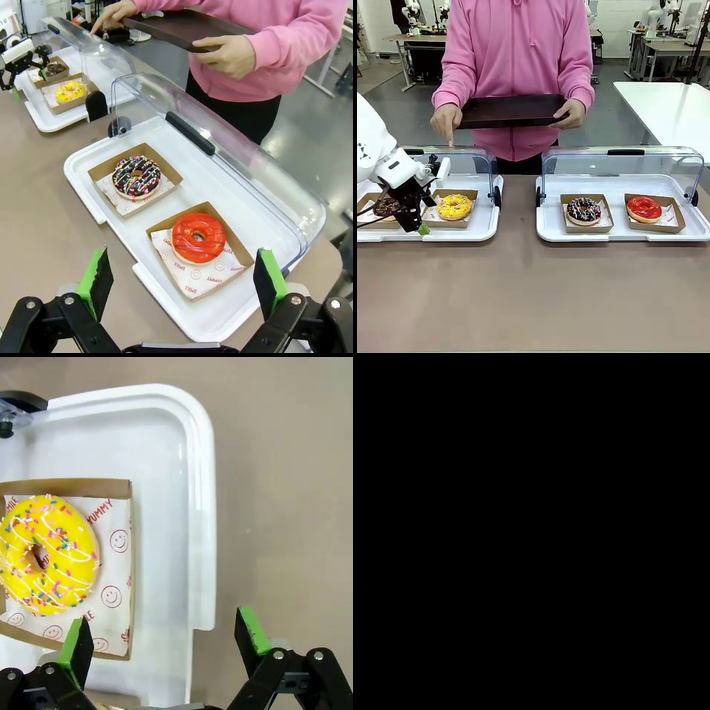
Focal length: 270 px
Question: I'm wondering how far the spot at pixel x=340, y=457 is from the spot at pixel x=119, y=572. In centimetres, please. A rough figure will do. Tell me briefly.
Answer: Around 21 cm, point to point.

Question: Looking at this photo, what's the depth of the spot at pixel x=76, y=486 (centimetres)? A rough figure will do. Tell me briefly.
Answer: 18 cm, roughly.

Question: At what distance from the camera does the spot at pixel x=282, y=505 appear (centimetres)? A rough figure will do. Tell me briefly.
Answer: 20 cm or so.

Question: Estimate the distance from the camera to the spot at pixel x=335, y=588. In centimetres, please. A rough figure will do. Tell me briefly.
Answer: Approximately 20 cm.

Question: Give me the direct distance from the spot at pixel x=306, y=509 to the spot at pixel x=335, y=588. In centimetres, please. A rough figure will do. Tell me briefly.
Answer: Roughly 7 cm.

